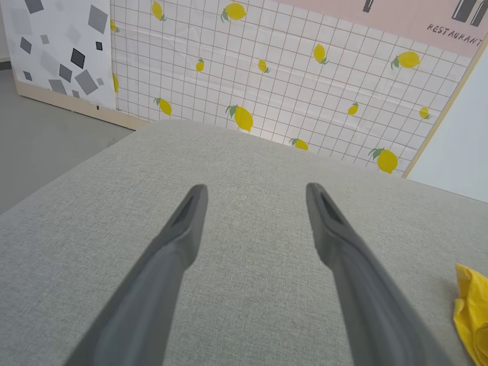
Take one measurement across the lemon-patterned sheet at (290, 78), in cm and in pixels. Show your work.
True size ≈ 124.2 cm
Endpoints: (113, 39), (441, 112)
Size in pixels = √((441 − 113)² + (112 − 39)²) = 336 px
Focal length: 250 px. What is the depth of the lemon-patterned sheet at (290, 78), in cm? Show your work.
Depth = focal length × true size ÷ size in pixels = 250 × 124.2 ÷ 336 = 92.4 cm
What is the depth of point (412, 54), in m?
0.78
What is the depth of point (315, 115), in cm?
93.6
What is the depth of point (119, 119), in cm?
113.1
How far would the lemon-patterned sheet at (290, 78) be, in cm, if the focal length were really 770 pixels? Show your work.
Depth = focal length × true size ÷ size in pixels = 770 × 124.2 ÷ 336 = 284.6 cm
